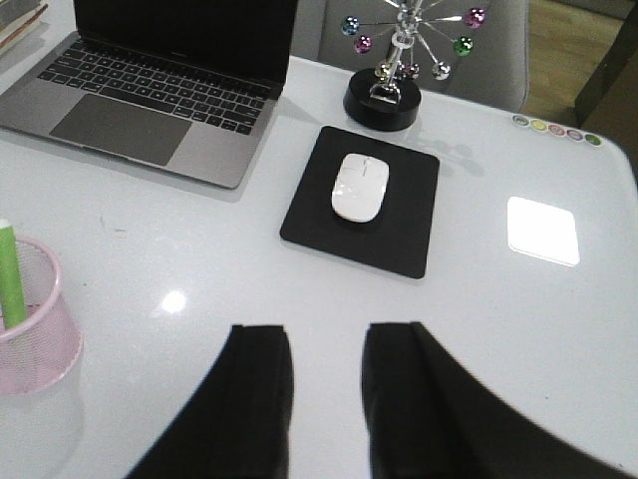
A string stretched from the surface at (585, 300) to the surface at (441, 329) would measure 7.1 inches.
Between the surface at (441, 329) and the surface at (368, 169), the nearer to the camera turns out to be the surface at (441, 329).
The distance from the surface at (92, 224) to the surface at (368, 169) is 12.0 inches.
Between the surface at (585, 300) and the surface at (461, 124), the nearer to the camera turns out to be the surface at (585, 300).
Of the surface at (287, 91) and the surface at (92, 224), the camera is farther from the surface at (287, 91).
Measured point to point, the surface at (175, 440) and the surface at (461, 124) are 27.5 inches apart.
